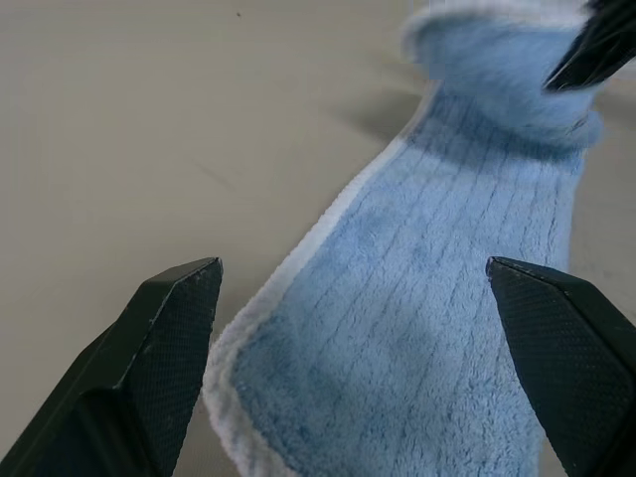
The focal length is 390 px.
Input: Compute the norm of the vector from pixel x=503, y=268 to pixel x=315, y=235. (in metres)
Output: That's roughly 0.103 metres.
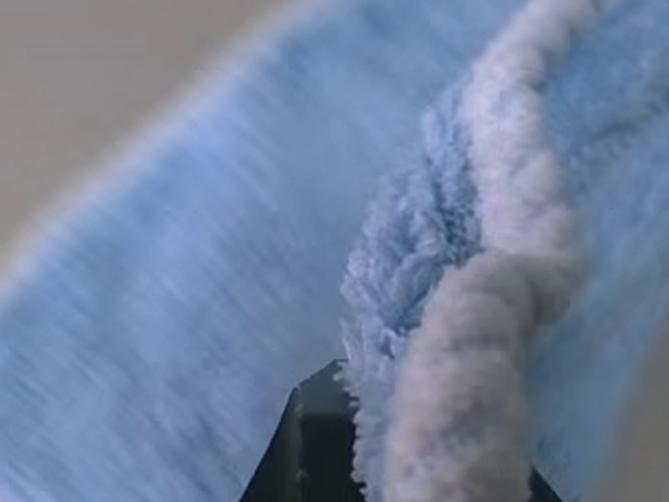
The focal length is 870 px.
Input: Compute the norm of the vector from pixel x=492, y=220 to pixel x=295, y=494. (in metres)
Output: That's roughly 0.030 metres.
